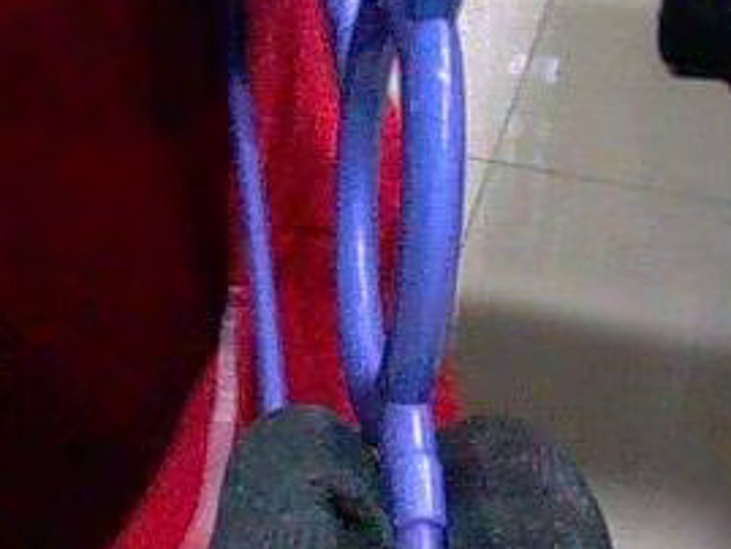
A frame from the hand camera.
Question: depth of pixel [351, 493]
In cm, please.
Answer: Approximately 7.3 cm.

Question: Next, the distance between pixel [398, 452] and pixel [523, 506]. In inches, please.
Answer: Approximately 0.5 in.

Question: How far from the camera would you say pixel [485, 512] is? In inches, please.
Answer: Approximately 2.9 in.

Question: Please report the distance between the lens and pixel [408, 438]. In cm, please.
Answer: Approximately 8.3 cm.

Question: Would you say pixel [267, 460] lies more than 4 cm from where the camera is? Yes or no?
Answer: Yes.

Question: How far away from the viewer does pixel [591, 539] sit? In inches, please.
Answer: Approximately 2.9 in.

